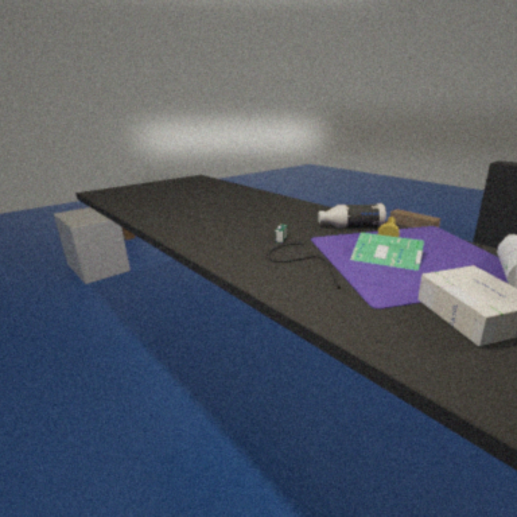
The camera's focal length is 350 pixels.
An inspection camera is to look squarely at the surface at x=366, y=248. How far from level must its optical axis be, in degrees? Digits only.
71
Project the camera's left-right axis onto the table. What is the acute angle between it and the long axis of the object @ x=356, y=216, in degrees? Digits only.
1
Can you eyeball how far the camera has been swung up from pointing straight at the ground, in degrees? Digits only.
66
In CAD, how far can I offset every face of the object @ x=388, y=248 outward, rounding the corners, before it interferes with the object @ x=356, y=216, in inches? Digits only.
4.2
